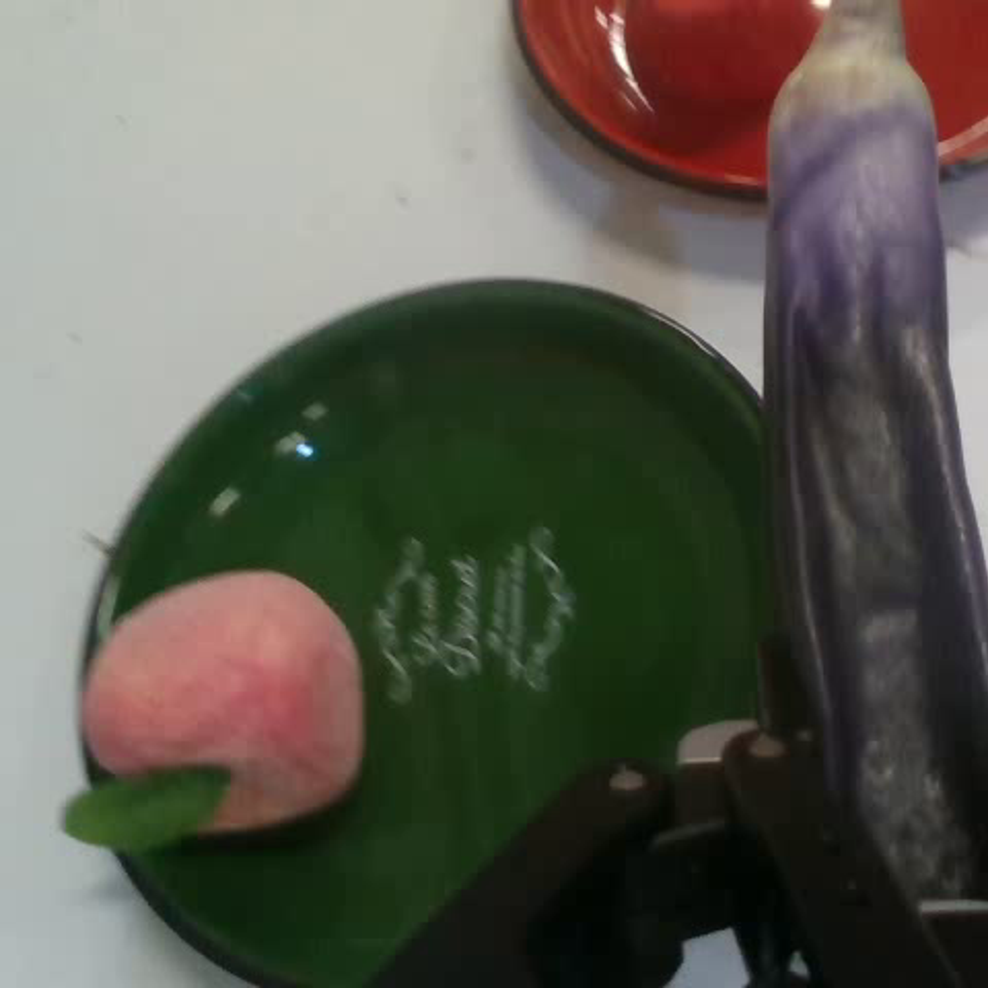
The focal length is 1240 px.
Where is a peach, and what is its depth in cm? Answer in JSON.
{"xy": [217, 700], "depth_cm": 32.6}
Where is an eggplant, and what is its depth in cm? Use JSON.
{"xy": [873, 515], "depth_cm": 17.5}
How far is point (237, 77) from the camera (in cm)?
51.8
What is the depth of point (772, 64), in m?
0.44
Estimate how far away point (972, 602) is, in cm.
16.8
